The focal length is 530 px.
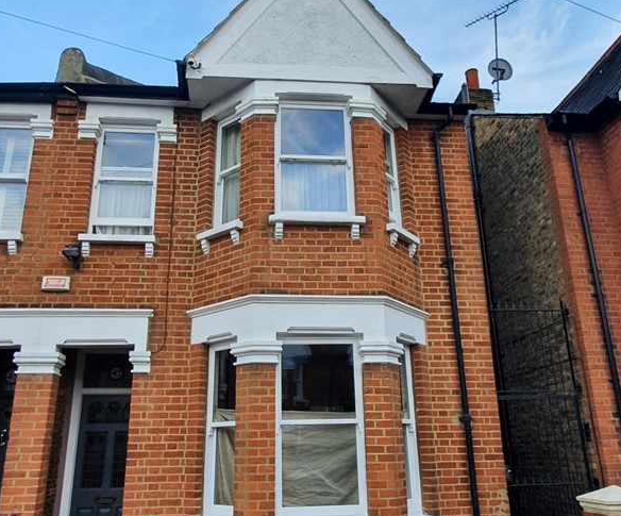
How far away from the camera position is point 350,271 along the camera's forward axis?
6326 mm

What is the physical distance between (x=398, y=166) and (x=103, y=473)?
5.70 m

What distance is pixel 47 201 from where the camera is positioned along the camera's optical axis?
688 centimetres

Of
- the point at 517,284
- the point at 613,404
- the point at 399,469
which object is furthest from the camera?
the point at 517,284

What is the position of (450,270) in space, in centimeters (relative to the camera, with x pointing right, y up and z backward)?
(187, -17, -712)

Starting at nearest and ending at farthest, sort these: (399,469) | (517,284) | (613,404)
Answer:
(399,469) → (613,404) → (517,284)

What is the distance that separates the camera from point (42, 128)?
718cm

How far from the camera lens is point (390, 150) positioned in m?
7.59

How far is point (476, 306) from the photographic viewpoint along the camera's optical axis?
706 cm

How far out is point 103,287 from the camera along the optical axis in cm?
654

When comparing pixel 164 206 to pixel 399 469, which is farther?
pixel 164 206

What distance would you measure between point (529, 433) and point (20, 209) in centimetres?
842

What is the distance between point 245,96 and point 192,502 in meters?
5.03

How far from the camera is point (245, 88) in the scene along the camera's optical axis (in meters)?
7.07

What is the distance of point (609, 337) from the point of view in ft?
23.5

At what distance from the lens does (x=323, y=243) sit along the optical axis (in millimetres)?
6419

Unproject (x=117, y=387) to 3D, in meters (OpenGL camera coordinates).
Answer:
(-2.58, -1.73, -7.07)

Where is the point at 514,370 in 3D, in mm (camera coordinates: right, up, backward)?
(3544, -1962, -9251)

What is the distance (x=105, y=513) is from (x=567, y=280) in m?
6.95

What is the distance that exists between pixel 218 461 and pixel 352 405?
168 cm

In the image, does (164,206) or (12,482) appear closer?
(12,482)

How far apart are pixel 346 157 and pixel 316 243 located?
51.2 inches

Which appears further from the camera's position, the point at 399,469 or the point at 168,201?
the point at 168,201
